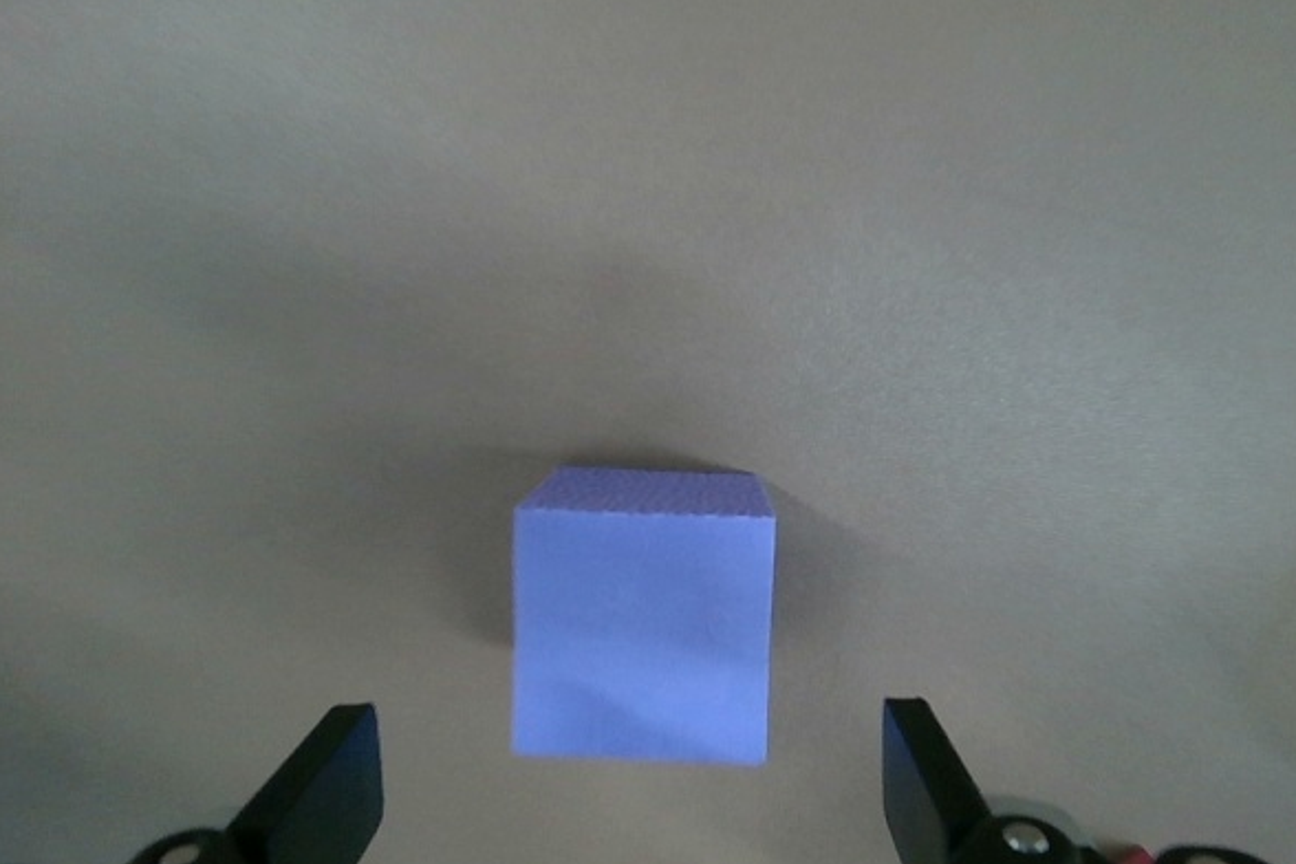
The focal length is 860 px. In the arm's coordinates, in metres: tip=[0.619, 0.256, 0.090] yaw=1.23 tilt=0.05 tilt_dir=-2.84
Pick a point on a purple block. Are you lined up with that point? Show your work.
Purple block: at (642, 563)
Going straight down, the gripper lands at: (643, 661)
Offset right in the picture ≈ 0.001 m
Offset up in the picture ≈ 0.022 m
Picture right, in the arm's axes = (cos(yaw), sin(yaw)) = (cos(1.23), sin(1.23)) = (0.334, 0.942)
Picture up, in the arm's axes = (-sin(yaw), cos(yaw)) = (-0.942, 0.334)
Move = offset right × picture right + offset up × picture up = 0.001 × (0.334, 0.942) + 0.022 × (-0.942, 0.334) = (-0.020, 0.008) m
Goal = tip + move = (0.619, 0.256) + (-0.020, 0.008) = (0.599, 0.264) m
Length of the move = √((-0.020)² + 0.008²) = 0.022 m
Lined up (within 0.02 m)? 0.022 ≥ 0.02, so no
